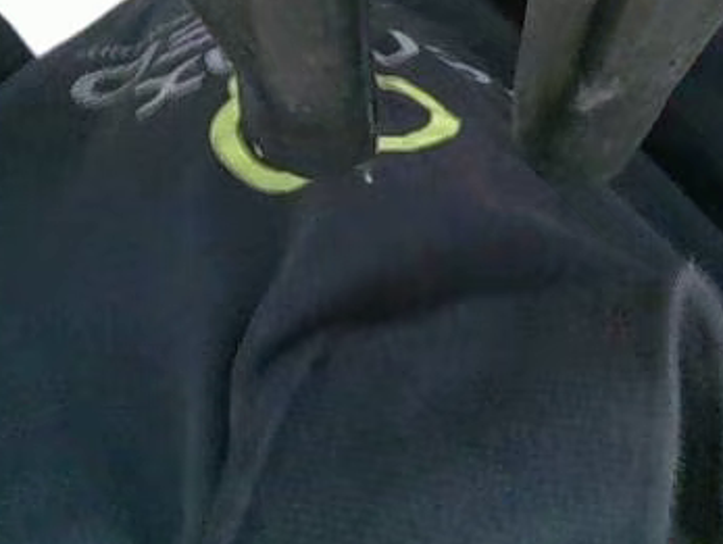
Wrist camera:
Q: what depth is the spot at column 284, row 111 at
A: It's about 8.3 cm away.
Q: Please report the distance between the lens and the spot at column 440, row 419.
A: Its depth is about 8.7 cm.
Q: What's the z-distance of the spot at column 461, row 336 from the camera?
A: 9.3 cm, roughly.
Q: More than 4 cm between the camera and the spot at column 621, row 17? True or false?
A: true
